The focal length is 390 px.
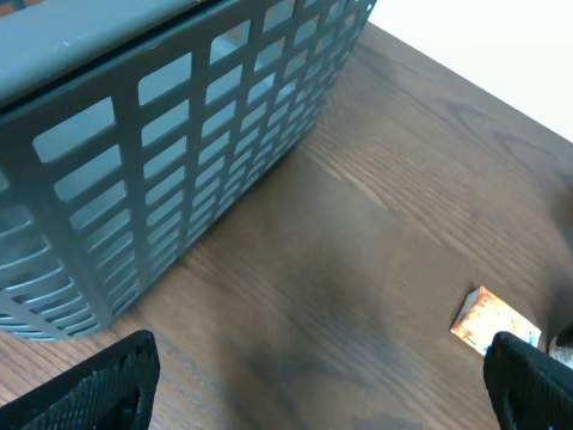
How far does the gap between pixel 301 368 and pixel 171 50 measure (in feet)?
0.898

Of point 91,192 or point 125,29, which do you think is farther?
point 91,192

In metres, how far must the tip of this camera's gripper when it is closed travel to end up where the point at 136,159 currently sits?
0.112

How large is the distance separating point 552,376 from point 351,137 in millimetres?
428

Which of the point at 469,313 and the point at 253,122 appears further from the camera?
the point at 469,313

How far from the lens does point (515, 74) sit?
557 mm

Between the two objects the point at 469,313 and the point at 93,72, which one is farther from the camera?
the point at 469,313

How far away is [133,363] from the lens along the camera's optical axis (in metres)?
0.089

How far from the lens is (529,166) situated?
52.2 centimetres

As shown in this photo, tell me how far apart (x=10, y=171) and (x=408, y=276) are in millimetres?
352

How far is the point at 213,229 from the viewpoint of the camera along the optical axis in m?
0.373

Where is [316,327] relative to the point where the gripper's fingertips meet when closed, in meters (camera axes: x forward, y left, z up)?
(0.248, -0.020, -0.066)

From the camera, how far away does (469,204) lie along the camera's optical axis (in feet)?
1.505

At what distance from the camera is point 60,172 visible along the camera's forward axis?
128 mm

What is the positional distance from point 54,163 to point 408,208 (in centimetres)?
37.8

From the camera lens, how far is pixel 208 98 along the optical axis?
0.208 meters

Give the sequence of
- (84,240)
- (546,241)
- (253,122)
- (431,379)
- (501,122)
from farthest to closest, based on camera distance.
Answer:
(501,122) → (546,241) → (431,379) → (253,122) → (84,240)

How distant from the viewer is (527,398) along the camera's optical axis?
0.243 ft

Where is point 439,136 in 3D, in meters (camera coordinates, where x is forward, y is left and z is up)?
(0.512, -0.209, 0.107)

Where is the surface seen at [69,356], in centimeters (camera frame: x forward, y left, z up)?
(29.7, 15.8, -10.4)

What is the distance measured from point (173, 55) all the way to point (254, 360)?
258mm

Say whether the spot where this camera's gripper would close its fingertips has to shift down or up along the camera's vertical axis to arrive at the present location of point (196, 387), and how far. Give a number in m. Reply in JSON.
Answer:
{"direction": "down", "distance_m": 0.098}

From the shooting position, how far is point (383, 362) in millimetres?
338

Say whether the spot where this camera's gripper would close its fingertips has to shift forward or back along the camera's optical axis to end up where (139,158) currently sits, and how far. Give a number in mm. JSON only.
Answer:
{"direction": "forward", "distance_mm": 69}

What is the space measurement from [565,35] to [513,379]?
596 mm

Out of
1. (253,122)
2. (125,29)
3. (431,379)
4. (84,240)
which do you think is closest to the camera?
(125,29)

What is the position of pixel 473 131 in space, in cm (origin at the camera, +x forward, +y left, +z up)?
(53.5, -26.8, 11.9)
